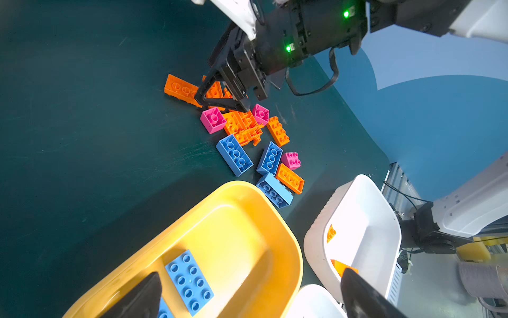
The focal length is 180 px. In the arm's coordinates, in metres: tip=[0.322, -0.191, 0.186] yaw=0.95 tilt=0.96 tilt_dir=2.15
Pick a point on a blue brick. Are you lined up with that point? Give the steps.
Blue brick: pixel (187, 277)
Going straight down, the gripper lands at: (191, 266)
Offset right in the image ≈ -0.002 m
Offset up in the image ≈ -0.013 m
Image right, in the arm's axes = (cos(yaw), sin(yaw)) = (cos(0.95), sin(0.95)) = (0.582, 0.813)
Image up, in the arm's axes = (-sin(yaw), cos(yaw)) = (-0.813, 0.582)
Move = offset right × image right + offset up × image up = -0.002 × (0.582, 0.813) + (-0.013) × (-0.813, 0.582) = (0.009, -0.009) m
Goal = tip + move = (0.322, -0.191) + (0.009, -0.009) = (0.331, -0.200) m
Length of the move = √(0.009² + (-0.009)²) = 0.013 m
Lined up (within 0.02 m)? 0.013 < 0.02, so yes
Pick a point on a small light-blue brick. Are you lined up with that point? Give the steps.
Small light-blue brick: pixel (268, 184)
Going straight down, the gripper lands at: (191, 266)
Offset right in the image ≈ 0.116 m
Offset up in the image ≈ 0.114 m
Image right, in the arm's axes = (cos(yaw), sin(yaw)) = (cos(0.95), sin(0.95)) = (0.582, 0.813)
Image up, in the arm's axes = (-sin(yaw), cos(yaw)) = (-0.813, 0.582)
Move = offset right × image right + offset up × image up = 0.116 × (0.582, 0.813) + 0.114 × (-0.813, 0.582) = (-0.025, 0.161) m
Goal = tip + move = (0.322, -0.191) + (-0.025, 0.161) = (0.297, -0.030) m
Length of the move = √((-0.025)² + 0.161²) = 0.163 m
Lined up (within 0.02 m)? 0.163 ≥ 0.02, so no
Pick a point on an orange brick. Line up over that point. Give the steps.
Orange brick: pixel (286, 176)
Going straight down, the gripper lands at: (191, 266)
Offset right in the image ≈ 0.169 m
Offset up in the image ≈ 0.144 m
Image right, in the arm's axes = (cos(yaw), sin(yaw)) = (cos(0.95), sin(0.95)) = (0.582, 0.813)
Image up, in the arm's axes = (-sin(yaw), cos(yaw)) = (-0.813, 0.582)
Move = offset right × image right + offset up × image up = 0.169 × (0.582, 0.813) + 0.144 × (-0.813, 0.582) = (-0.019, 0.221) m
Goal = tip + move = (0.322, -0.191) + (-0.019, 0.221) = (0.303, 0.030) m
Length of the move = √((-0.019)² + 0.221²) = 0.222 m
Lined up before moving (within 0.02 m)? 0.222 ≥ 0.02, so no
